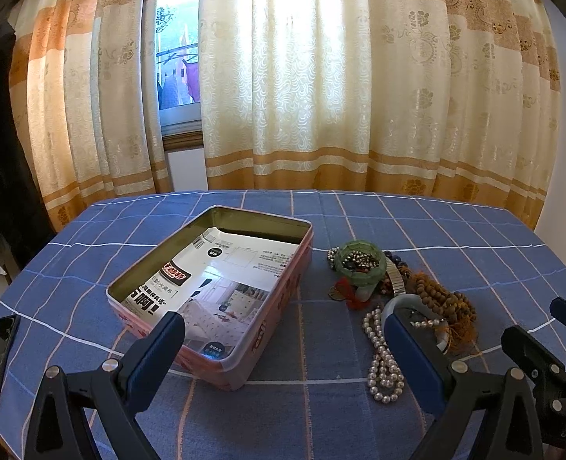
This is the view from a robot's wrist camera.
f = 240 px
**How far does pixel (210,424) sit from pixel (125,247)? In cm, please. Tell me briefly.**
Straight line: 29.8 centimeters.

**How far is the blue checked tablecloth at pixel (320,425) from me, looking through this camera? In cm, please. Answer in a sentence.**
I'd say 12.8 centimeters.

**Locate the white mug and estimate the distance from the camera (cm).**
I can't see the white mug here.

**Give the 3D distance separating pixel (246,51) and pixel (313,218). In cm, please. Tell me briefly.**
Estimated: 60.8 centimeters.

**Does this frame include the open pink rectangular tin? Reply YES or NO.**
YES

